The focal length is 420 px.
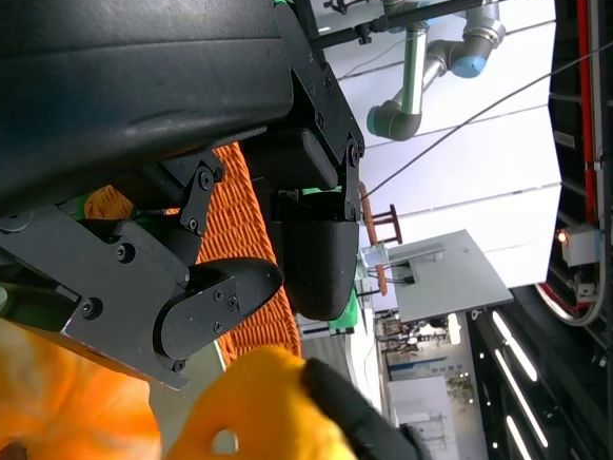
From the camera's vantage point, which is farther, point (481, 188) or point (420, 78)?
point (481, 188)

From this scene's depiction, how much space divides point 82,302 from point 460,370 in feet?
18.796

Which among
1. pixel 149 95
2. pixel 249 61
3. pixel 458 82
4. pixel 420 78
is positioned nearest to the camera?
pixel 149 95

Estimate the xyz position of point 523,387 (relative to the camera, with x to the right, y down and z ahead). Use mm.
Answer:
(2757, 1997, 5212)

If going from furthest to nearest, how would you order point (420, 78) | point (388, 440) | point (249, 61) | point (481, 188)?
point (481, 188) → point (420, 78) → point (388, 440) → point (249, 61)

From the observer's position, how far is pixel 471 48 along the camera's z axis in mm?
1527

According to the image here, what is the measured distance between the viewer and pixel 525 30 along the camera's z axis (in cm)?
166.8

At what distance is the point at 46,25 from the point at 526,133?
84.44 inches

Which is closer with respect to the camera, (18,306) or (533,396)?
(18,306)

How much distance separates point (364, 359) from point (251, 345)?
0.991 m

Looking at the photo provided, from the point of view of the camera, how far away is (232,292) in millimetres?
130

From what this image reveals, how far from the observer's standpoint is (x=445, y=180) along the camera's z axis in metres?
2.046

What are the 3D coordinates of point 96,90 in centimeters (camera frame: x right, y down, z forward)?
(-3.4, -2.3, 6.6)

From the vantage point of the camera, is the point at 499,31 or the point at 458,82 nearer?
the point at 499,31

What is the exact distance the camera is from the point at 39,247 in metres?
0.080

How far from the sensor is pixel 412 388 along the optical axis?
5333 mm

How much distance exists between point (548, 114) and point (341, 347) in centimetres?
147.9

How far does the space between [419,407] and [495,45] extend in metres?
4.901

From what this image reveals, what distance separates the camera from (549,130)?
1.875 meters

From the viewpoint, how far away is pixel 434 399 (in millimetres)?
5301

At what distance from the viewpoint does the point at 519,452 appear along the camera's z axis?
17.361ft

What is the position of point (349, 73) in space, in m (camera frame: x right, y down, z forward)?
(0.192, -0.703, 1.855)

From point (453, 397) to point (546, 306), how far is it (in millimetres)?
1649
